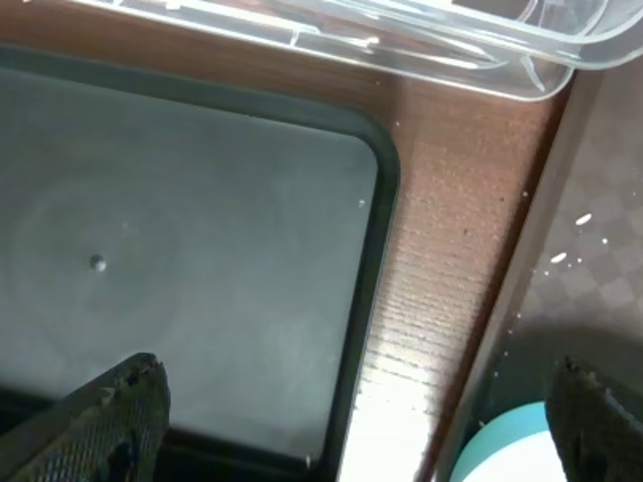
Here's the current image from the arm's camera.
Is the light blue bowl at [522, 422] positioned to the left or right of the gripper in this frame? Right.
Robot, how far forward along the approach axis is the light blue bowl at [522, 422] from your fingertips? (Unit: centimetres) About 8.1 centimetres.
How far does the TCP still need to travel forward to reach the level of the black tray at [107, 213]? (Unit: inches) About 5.9 inches.
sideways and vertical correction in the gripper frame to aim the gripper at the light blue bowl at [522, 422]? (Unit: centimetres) Right by 7.0 centimetres and down by 10.5 centimetres.
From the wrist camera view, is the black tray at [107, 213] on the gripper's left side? Yes.
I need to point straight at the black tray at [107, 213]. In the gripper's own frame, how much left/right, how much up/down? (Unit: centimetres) Left by 11.8 centimetres and down by 4.2 centimetres.
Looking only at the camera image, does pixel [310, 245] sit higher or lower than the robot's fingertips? Higher.
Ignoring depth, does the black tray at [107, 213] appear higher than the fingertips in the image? Yes.
